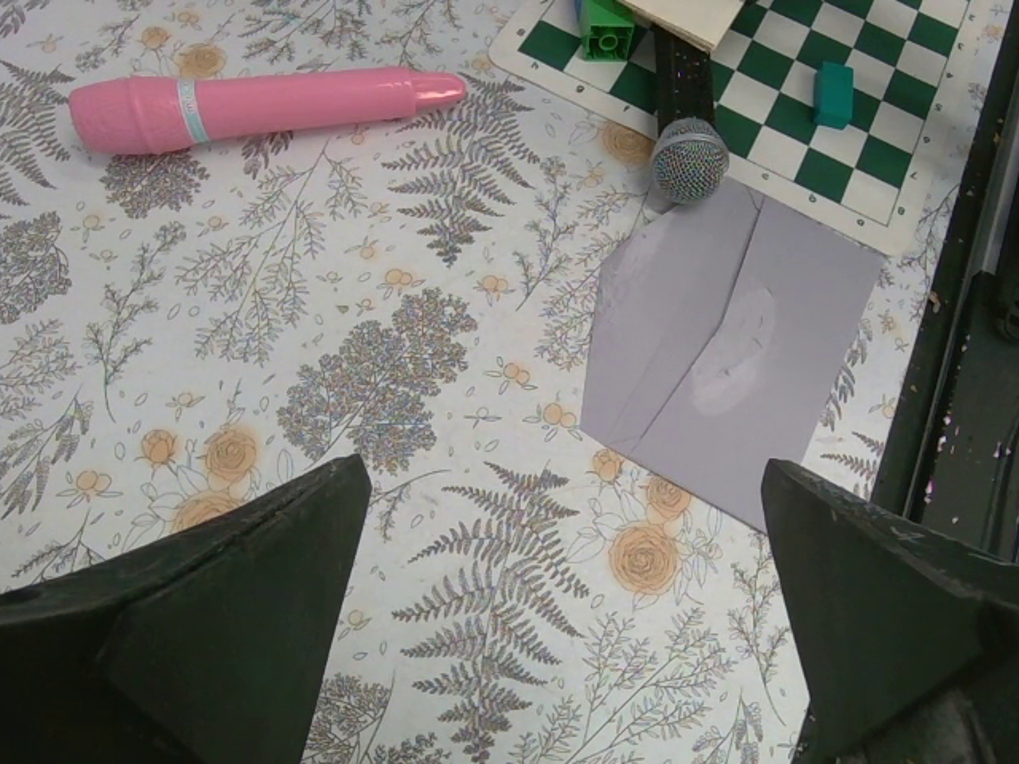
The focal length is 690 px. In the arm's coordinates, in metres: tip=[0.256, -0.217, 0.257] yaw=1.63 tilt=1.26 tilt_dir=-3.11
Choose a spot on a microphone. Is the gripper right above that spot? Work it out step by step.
Microphone: at (690, 159)
Going straight down, the gripper lands at: (516, 592)
Gap right in the image ≈ 0.099 m
Gap up in the image ≈ 0.261 m
Image right, in the arm's axes = (cos(yaw), sin(yaw)) = (cos(1.63), sin(1.63)) = (-0.059, 0.998)
Image up, in the arm's axes = (-sin(yaw), cos(yaw)) = (-0.998, -0.059)
Move = gap right × image right + gap up × image up = 0.099 × (-0.059, 0.998) + 0.261 × (-0.998, -0.059) = (-0.266, 0.083) m
Goal = tip + move = (0.256, -0.217) + (-0.266, 0.083) = (-0.010, -0.134) m
Distance to move = √((-0.266)² + 0.083²) = 0.279 m
Lined up (within 0.02 m)? 0.279 ≥ 0.02, so no
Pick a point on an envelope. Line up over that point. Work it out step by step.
Envelope: at (736, 285)
Going straight down, the gripper lands at: (516, 592)
Gap right in the image ≈ 0.138 m
Gap up in the image ≈ 0.197 m
Image right, in the arm's axes = (cos(yaw), sin(yaw)) = (cos(1.63), sin(1.63)) = (-0.059, 0.998)
Image up, in the arm's axes = (-sin(yaw), cos(yaw)) = (-0.998, -0.059)
Move = gap right × image right + gap up × image up = 0.138 × (-0.059, 0.998) + 0.197 × (-0.998, -0.059) = (-0.205, 0.126) m
Goal = tip + move = (0.256, -0.217) + (-0.205, 0.126) = (0.051, -0.091) m
Distance to move = √((-0.205)² + 0.126²) = 0.241 m
Lined up before the move (within 0.02 m)? 0.241 ≥ 0.02, so no
